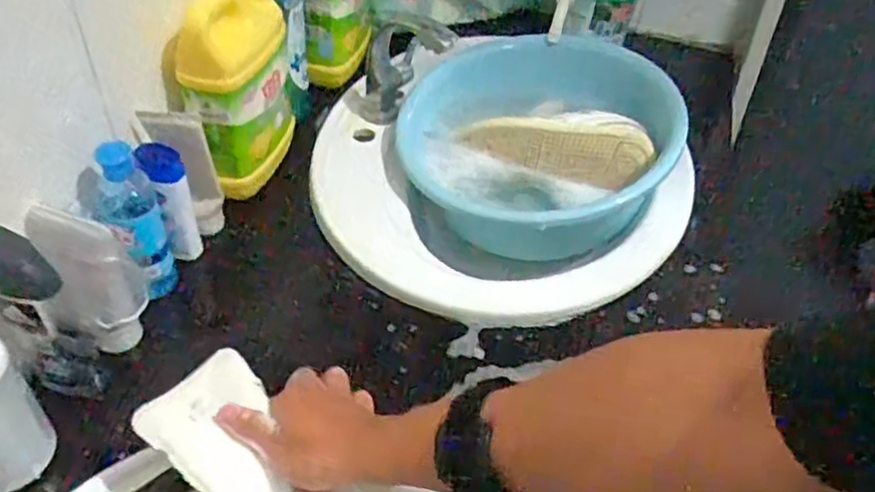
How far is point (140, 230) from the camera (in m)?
0.619
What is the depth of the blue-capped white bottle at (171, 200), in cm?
69.4
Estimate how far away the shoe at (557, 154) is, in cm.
86.3
